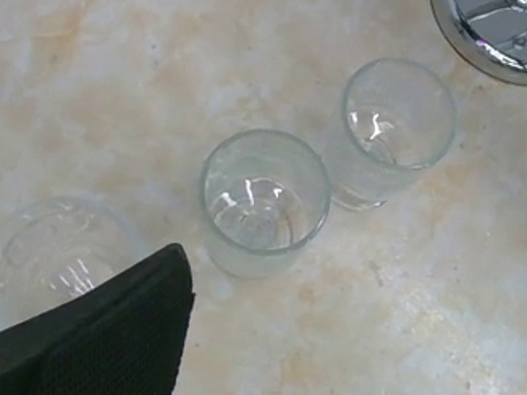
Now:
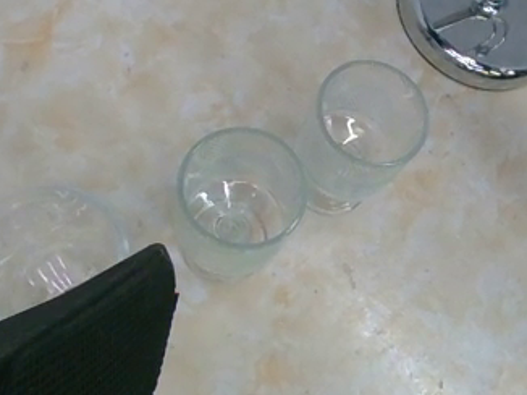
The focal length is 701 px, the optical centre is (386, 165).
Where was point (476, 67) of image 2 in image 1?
[509, 61]
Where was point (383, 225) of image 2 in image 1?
[412, 222]
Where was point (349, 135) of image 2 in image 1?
[375, 130]
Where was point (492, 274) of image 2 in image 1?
[522, 273]
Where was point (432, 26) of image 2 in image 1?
[465, 17]
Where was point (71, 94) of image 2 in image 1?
[99, 88]
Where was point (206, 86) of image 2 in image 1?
[233, 79]
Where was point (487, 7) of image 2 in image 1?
out of view
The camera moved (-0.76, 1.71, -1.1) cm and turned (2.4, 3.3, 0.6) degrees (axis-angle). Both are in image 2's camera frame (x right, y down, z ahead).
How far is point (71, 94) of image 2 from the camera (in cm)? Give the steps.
Same point in image 1: (99, 88)
Lens distortion: small
With the camera's turn undone = (99, 88) rotated by (-2.4, -3.3, -0.6) degrees = (51, 119)
Shift in y = 119 − 94 = 25 px
Pixels from centre = 119 − 165 = -46 px
Depth = (focal length × move down − pixels from centre × move ahead) / shift = (701 × 1.71 − (-46) × (-1.1)) / 25 = (1198.71 − 50.6) / 25 = 1148.11 / 25 = 45.9 cm
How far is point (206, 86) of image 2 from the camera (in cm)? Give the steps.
Same point in image 1: (233, 79)
Lens distortion: small
With the camera's turn undone = (233, 79) rotated by (-2.4, -3.3, -0.6) degrees = (190, 109)
Shift in y = 109 − 86 = 23 px
Pixels from centre = 109 − 165 = -56 px
Depth = (focal length × move down − pixels from centre × move ahead) / shift = (701 × 1.71 − (-56) × (-1.1)) / 23 = (1198.71 − 61.6) / 23 = 1137.11 / 23 = 49.4 cm
